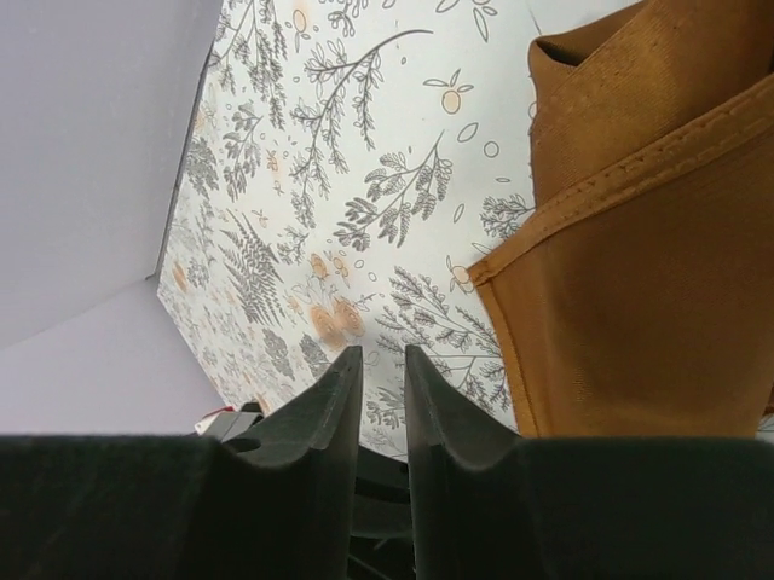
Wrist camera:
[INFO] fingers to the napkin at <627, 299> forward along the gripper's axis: 1.2 centimeters
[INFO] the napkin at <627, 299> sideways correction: right 7.6 centimeters
